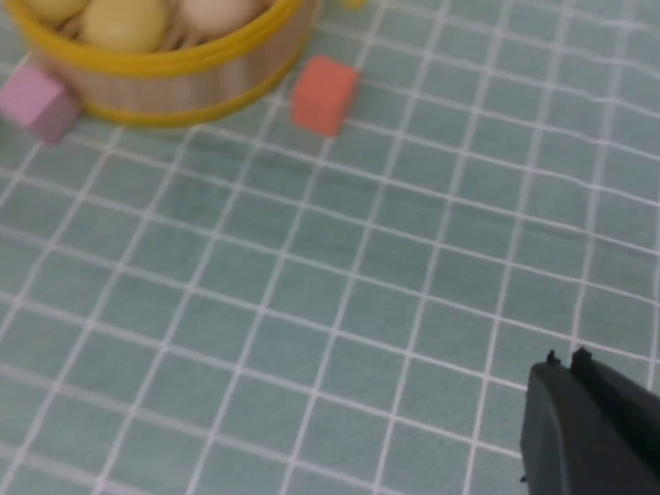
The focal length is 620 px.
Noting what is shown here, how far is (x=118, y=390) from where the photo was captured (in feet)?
1.185

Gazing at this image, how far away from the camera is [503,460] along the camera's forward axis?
33.0 cm

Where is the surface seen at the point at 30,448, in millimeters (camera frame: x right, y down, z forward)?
(-169, 114, 349)

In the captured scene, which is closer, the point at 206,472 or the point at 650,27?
the point at 206,472

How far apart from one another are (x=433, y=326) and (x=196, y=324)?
142 mm

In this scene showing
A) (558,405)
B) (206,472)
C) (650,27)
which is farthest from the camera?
(650,27)

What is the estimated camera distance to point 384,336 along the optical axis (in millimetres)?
364

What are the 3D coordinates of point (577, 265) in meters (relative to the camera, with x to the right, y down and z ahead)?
(0.150, 0.011, 0.382)

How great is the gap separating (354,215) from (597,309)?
157 mm

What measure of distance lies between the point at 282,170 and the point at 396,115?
0.092m

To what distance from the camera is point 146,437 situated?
0.345 m

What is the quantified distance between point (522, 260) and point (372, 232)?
9.3 centimetres

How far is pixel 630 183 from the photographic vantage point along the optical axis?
1.343 feet

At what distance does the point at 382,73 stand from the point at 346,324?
205 millimetres

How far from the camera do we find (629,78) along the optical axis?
1.473 ft

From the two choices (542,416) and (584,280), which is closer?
(542,416)

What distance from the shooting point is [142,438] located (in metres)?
0.346

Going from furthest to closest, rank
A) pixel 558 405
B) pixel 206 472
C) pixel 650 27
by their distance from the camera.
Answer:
pixel 650 27 → pixel 206 472 → pixel 558 405

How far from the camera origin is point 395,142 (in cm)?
43.7

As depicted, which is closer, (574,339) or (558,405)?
(558,405)

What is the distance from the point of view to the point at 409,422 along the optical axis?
0.341 metres

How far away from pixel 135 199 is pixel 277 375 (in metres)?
0.170

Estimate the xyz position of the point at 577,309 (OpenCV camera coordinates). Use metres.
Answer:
(0.146, 0.036, 0.370)
